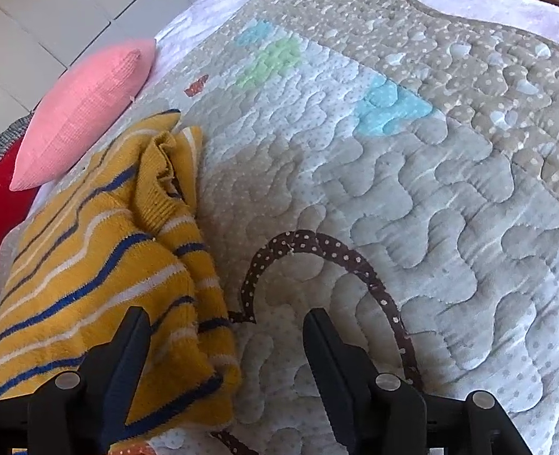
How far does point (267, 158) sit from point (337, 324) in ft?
0.417

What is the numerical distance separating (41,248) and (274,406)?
0.181m

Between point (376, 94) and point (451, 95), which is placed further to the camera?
point (376, 94)

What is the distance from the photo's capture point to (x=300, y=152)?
7.95 inches

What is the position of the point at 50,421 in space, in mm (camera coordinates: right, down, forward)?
(-46, 42, 51)

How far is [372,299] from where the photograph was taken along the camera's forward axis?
0.126 meters

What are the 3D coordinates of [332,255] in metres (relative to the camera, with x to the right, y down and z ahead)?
(0.023, 0.012, 0.147)

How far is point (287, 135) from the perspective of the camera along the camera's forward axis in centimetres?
22.0

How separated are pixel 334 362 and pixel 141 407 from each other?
6.9 cm

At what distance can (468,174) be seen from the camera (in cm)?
13.0

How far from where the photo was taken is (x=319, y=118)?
21.0 cm

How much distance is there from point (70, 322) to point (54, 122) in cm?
59.6

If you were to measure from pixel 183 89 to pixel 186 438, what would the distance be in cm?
42.8

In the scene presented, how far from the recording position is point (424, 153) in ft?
0.490

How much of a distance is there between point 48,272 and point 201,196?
119 mm

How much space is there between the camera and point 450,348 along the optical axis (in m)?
0.099

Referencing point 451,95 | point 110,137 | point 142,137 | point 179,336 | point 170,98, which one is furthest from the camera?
point 110,137

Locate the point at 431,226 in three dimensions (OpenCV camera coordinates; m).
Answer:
(0.062, 0.000, 0.128)

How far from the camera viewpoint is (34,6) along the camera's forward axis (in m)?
1.357

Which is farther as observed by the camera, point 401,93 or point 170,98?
point 170,98

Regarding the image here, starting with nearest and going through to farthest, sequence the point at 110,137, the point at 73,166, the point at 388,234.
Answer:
the point at 388,234 < the point at 110,137 < the point at 73,166

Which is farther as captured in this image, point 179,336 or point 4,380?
point 4,380

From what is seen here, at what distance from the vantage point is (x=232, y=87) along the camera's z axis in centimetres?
32.9
